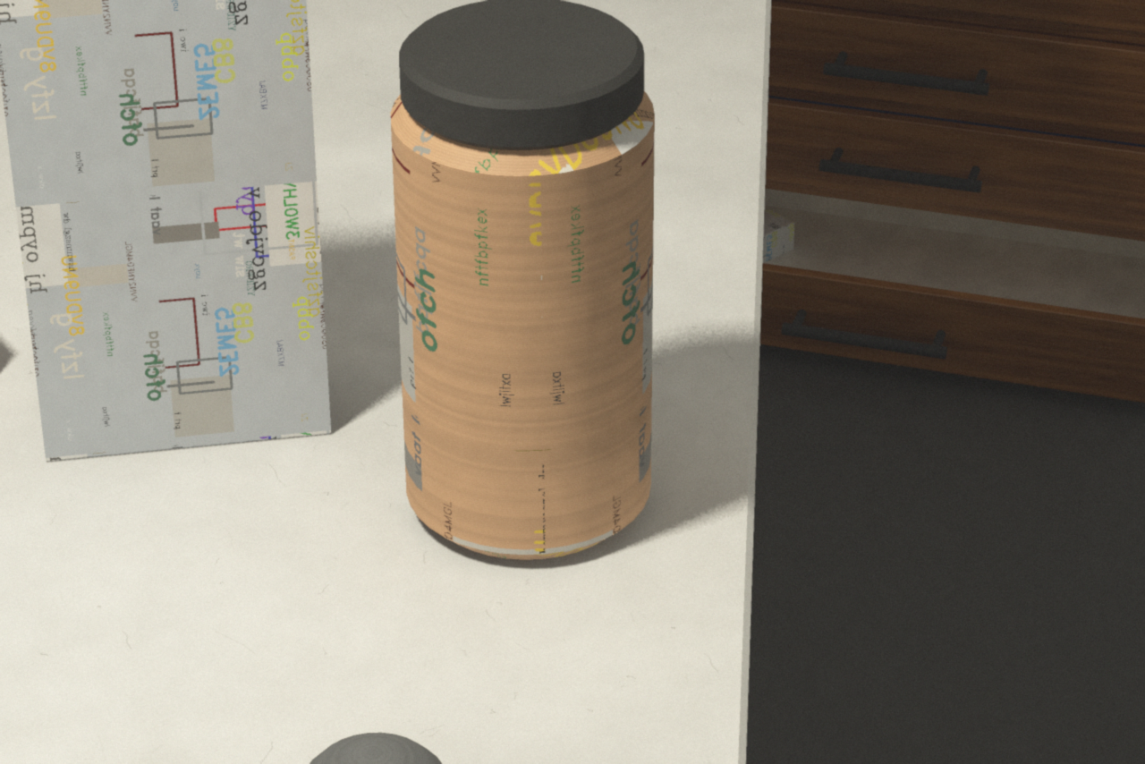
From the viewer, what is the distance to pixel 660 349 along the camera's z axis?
964 mm

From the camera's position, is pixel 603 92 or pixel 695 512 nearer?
pixel 603 92

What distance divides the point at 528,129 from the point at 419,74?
0.034 metres

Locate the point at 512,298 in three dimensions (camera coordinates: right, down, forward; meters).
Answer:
(-0.016, -0.023, 0.814)

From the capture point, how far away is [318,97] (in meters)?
1.115

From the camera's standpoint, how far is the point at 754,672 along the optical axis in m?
2.304

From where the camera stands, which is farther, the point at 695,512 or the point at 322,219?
the point at 322,219

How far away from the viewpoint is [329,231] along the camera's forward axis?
1.030 m

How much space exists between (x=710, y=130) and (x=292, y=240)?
0.250 meters

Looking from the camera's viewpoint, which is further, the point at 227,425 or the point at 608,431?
the point at 227,425

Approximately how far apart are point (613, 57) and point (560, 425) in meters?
0.104

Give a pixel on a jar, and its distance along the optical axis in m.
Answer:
(525, 275), 0.810 m

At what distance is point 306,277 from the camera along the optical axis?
892 millimetres

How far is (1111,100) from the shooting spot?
2596 mm

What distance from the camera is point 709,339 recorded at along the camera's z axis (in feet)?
3.179

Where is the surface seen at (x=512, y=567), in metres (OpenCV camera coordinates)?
(-0.017, 0.053, 0.864)

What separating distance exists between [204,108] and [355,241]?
6.75 inches

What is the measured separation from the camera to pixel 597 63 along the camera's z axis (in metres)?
0.805
